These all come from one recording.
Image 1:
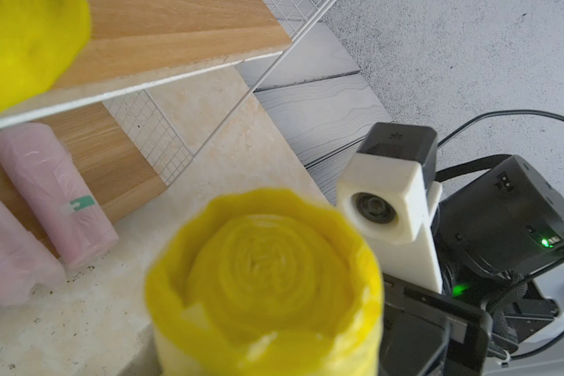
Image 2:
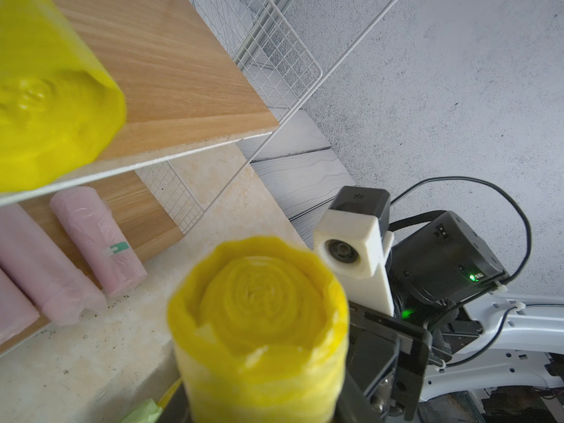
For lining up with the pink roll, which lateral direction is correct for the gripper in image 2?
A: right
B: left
B
